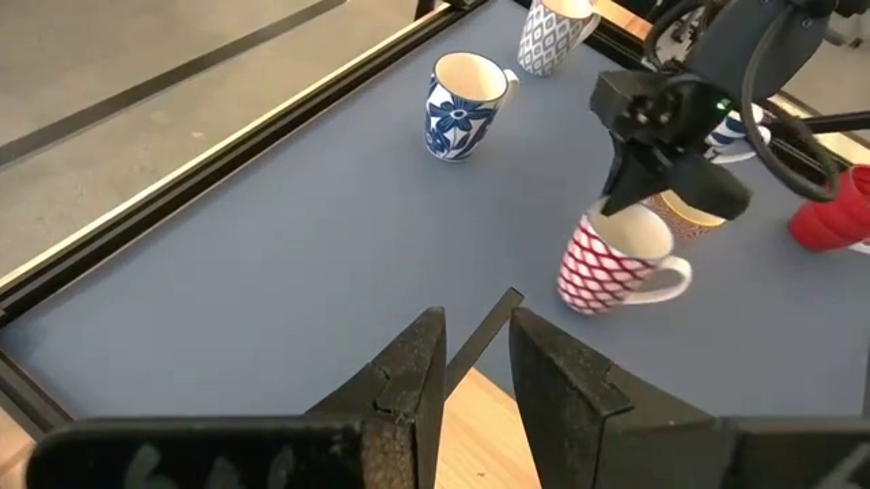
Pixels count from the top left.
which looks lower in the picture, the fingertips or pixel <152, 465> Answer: pixel <152, 465>
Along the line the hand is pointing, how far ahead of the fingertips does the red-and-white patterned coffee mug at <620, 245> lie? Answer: 30 cm
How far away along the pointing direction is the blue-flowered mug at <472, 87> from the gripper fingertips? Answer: 44 cm
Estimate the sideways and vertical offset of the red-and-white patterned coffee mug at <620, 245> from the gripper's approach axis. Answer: 16 cm right / 9 cm down
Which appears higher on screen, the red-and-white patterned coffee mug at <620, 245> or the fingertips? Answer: the red-and-white patterned coffee mug at <620, 245>
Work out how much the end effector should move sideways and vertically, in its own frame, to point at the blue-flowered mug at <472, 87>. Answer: 3 cm right / 6 cm up
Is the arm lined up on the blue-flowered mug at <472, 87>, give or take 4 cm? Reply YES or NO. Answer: NO
